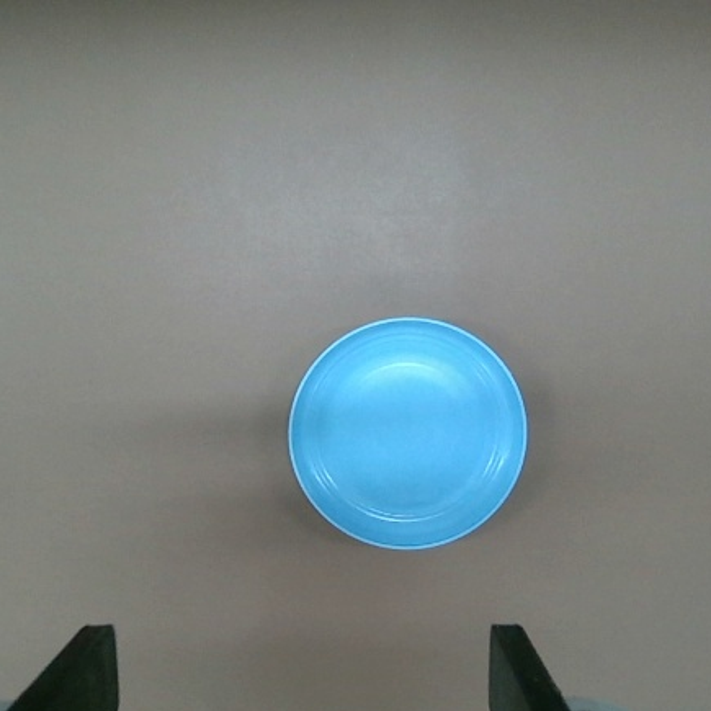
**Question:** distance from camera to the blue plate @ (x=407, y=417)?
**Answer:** 545 millimetres

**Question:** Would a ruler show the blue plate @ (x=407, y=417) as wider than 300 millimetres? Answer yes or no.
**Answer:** no

